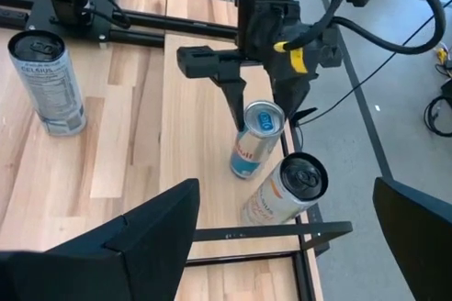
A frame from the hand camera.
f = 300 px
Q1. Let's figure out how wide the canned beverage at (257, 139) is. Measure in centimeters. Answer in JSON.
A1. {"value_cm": 4.7}

